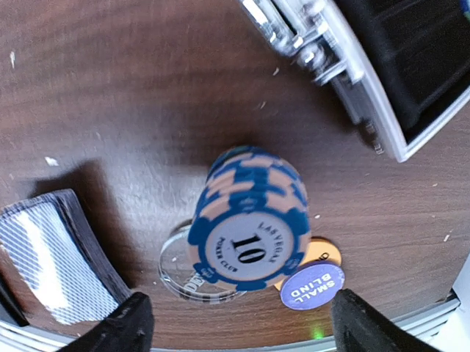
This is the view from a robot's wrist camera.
Query: Does the end effector need a leftward or rightward shift to align with the orange chip @ <328, 253>?
Result: right
Query: I'd like to know the vertical offset, gripper frame, from my fingers' line to the grey-blue-backed card deck @ <44, 257>. (in centimeters)
Result: 0.3 up
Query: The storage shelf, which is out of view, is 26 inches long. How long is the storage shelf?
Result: 26 inches
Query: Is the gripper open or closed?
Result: The gripper is open.
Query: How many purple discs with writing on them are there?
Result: One
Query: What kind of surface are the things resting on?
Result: A dark brown wood-look surface
Query: Lateral shift needed to align the end effector with the grey-blue-backed card deck @ <44, 257> in centimeters?
Result: 10.9 to the left
